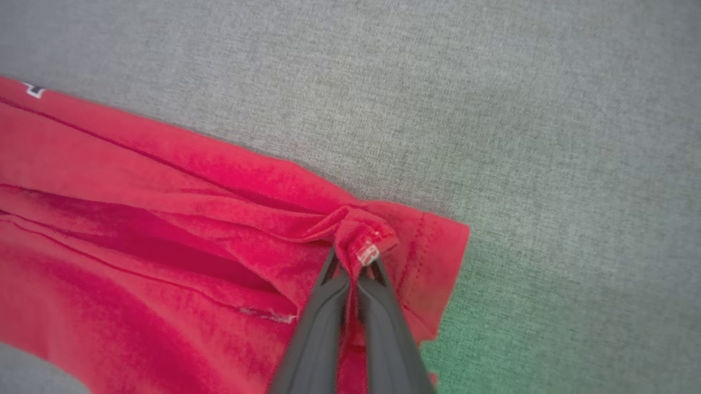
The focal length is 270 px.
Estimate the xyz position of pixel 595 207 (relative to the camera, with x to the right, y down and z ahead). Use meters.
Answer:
(0.104, 0.005, 0.111)

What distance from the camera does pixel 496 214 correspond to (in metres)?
0.11

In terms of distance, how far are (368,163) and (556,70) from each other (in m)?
0.10

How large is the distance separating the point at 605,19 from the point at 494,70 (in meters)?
0.07

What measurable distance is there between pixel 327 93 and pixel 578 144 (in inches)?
4.58

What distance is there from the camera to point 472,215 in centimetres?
11.5

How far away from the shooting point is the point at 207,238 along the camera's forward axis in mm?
114

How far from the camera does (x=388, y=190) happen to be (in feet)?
0.39

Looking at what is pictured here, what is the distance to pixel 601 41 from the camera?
12.8 centimetres

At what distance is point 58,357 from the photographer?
0.373ft

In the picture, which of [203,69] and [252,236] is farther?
[203,69]

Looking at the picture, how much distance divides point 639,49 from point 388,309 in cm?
17.9

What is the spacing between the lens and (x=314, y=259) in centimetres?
10.5

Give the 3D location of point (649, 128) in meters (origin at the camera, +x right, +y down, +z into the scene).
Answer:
(0.136, -0.031, 0.116)

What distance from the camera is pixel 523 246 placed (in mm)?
111

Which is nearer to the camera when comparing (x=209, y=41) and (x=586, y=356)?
(x=586, y=356)

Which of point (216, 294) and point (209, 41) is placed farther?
point (209, 41)

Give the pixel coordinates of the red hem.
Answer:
[361, 236]
